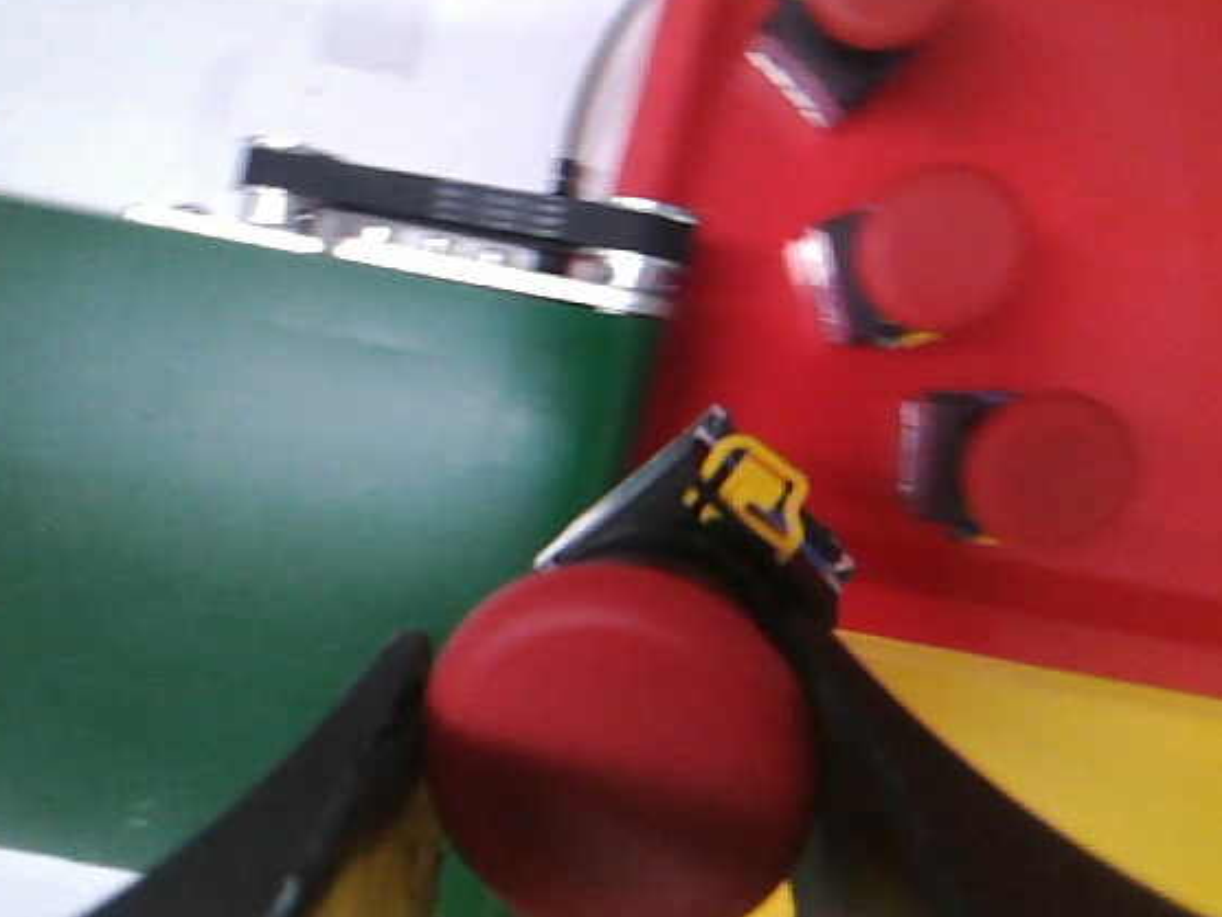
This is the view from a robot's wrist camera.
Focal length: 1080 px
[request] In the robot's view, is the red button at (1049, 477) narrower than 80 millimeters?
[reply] yes
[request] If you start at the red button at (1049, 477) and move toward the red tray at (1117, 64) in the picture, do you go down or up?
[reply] up
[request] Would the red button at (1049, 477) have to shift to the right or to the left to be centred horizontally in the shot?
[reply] left
